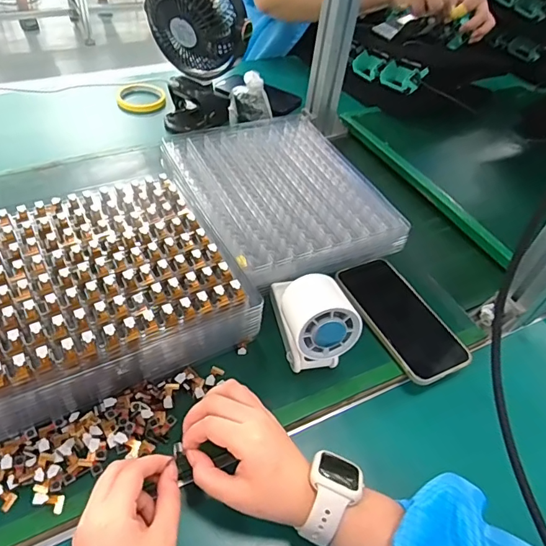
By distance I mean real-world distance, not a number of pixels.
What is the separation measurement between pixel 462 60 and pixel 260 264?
728 millimetres

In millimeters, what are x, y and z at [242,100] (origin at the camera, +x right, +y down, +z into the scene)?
(-54, -296, 785)

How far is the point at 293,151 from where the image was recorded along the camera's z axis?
67.7 centimetres

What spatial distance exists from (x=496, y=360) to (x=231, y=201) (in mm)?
367

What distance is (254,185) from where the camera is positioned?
23.87 inches

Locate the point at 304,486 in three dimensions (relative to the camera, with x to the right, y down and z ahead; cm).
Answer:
(2.3, 16.3, 34.1)

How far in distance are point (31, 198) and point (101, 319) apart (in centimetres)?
33.4

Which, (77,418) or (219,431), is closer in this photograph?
(219,431)

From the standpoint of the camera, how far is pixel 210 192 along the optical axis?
58.4 cm

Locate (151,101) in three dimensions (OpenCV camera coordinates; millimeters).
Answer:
(-231, -322, 849)

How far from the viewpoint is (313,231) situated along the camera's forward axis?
56.0 centimetres

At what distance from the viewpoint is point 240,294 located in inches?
16.98

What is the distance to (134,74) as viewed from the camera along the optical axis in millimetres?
2310

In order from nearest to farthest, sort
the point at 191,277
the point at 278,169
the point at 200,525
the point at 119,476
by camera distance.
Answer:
the point at 119,476 → the point at 200,525 → the point at 191,277 → the point at 278,169

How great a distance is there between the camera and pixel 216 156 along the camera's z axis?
637 mm

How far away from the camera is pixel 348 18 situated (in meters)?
0.679

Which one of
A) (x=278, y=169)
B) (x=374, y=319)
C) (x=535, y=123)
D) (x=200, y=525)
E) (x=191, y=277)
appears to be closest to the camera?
(x=200, y=525)

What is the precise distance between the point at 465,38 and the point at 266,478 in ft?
3.089

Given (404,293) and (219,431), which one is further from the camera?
(404,293)

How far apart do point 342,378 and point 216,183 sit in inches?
11.84

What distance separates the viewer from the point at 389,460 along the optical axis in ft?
1.509

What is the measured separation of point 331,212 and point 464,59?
600mm

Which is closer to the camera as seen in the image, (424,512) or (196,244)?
(424,512)
